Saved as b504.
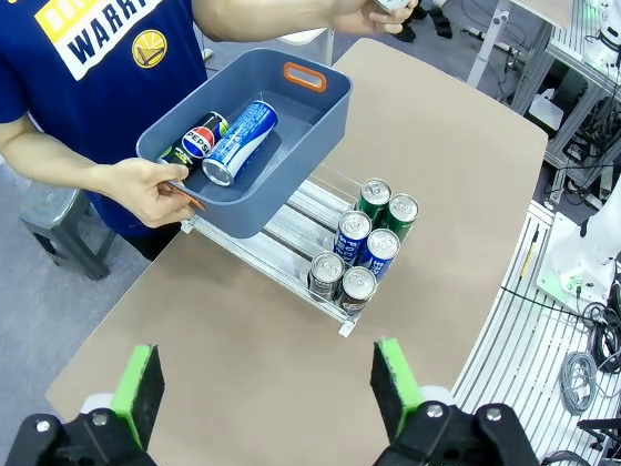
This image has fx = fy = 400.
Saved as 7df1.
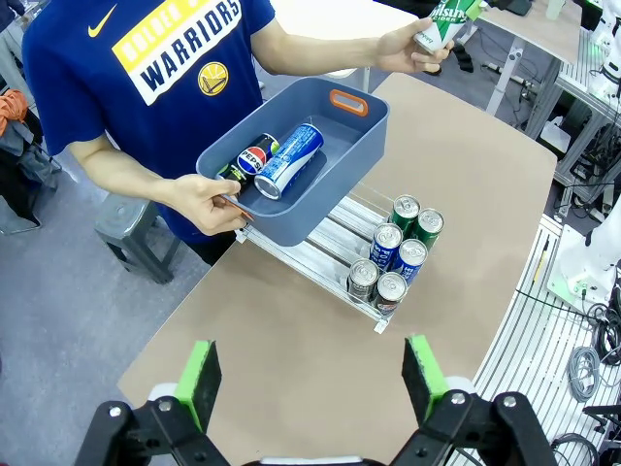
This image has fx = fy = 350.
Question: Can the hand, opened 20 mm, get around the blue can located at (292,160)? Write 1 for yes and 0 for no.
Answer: 0

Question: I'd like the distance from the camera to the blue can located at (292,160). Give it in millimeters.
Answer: around 530 mm

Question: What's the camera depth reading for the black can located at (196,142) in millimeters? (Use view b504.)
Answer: around 540 mm

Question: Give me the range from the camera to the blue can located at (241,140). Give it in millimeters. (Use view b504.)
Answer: around 534 mm

